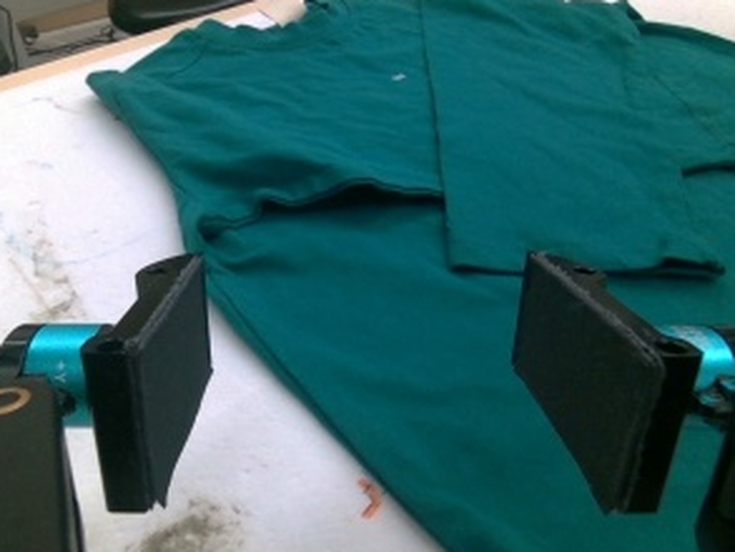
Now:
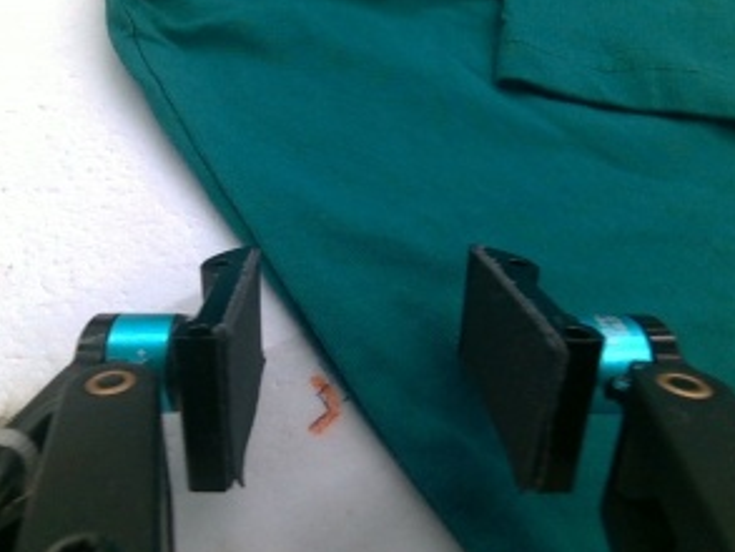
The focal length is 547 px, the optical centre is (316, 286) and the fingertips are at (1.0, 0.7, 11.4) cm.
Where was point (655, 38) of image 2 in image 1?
[550, 225]
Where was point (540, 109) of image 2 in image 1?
[483, 282]
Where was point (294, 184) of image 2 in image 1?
[328, 354]
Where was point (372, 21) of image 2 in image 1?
[361, 239]
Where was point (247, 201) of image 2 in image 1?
[298, 369]
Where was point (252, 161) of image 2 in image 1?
[297, 343]
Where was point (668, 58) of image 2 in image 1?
[562, 237]
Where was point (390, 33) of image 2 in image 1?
[374, 246]
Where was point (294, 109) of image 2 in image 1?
[319, 304]
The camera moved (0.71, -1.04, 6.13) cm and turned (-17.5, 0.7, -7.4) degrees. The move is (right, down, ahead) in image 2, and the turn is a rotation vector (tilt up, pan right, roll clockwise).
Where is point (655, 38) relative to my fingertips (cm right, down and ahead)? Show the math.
Same point in image 1: (550, 225)
Lens distortion: small
Without the rotation = (550, 225) rotated by (17.5, -0.7, 7.4) degrees = (577, 79)
Parallax in x = 577 - 655 = -78 px
Pixels from centre = 577 - 316 = 261 px
Depth = (focal length * move right - pixels from centre * move ahead) / parallax = (547 * 0.71 - 261 * 6.13) / (-78) = (388.37 - 1599.93) / (-78) = -1211.56 / (-78) = 15.5 cm
Right of the camera ≈ 9.8 cm
Down from the camera ≈ -7.1 cm
Offset = (right, down, depth) - fingertips = (9.8, -7.1, 15.5) - (1.0, 0.7, 11.4) = (8.8, -7.8, 4.1) cm
Between the fingers? no
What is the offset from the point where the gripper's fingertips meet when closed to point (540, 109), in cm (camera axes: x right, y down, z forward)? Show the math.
Same point in image 1: (483, 282)
Lens distortion: small
Without the rotation = (483, 282) rotated by (17.5, -0.7, 7.4) degrees = (493, 133)
Parallax in x = 493 - 540 = -47 px
Pixels from centre = 493 - 316 = 177 px
Depth = (focal length * move right - pixels from centre * move ahead) / parallax = (547 * 0.71 - 177 * 6.13) / (-47) = (388.37 - 1085.01) / (-47) = -696.64 / (-47) = 14.8 cm
Right of the camera = (x - centre x) * depth / focal length = (540 - 316) * 14.8 / 547 = 6.1 cm
Down from the camera = (y - centre y) * depth / focal length = (109 - 286) * 14.8 / 547 = -4.8 cm
Offset = (right, down, depth) - fingertips = (6.1, -4.8, 14.8) - (1.0, 0.7, 11.4) = (5.1, -5.5, 3.4) cm
Between the fingers? no
